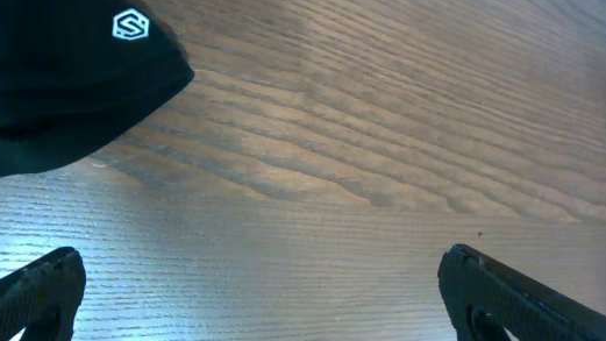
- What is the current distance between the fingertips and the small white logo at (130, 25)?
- Approx. 145 mm.
